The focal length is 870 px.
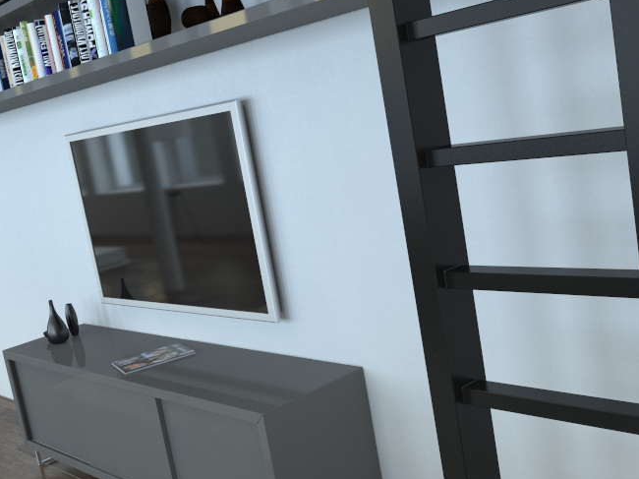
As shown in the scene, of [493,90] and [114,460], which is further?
[114,460]

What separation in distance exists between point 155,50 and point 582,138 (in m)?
1.51

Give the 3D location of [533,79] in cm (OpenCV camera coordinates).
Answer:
(53, -40, 225)

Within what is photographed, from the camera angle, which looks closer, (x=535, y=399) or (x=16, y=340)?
(x=535, y=399)

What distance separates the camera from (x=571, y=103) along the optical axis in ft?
7.19

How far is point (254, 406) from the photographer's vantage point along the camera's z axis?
274cm

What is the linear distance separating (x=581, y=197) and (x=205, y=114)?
144 centimetres

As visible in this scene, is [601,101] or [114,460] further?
[114,460]

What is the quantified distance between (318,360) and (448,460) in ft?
3.73

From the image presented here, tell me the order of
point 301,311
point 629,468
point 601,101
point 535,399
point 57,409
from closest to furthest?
point 535,399 → point 601,101 → point 629,468 → point 301,311 → point 57,409

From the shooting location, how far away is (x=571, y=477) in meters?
2.45

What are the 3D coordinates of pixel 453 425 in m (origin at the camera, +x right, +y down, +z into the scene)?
(0.30, 0.42, 1.98)

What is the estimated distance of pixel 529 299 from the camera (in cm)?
241

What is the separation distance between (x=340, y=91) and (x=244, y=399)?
103 centimetres

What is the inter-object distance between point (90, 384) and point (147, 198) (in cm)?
80

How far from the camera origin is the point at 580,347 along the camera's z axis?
234cm

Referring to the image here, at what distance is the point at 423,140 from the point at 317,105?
0.99 metres

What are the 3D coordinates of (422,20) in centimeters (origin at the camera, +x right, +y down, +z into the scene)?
(21, -45, 182)

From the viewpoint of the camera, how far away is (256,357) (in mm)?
3281

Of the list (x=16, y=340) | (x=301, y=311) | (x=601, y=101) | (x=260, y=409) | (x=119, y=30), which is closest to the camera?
(x=601, y=101)

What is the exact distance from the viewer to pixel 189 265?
3.47m

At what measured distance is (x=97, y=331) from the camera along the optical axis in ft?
13.7

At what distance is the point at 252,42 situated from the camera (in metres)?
2.97
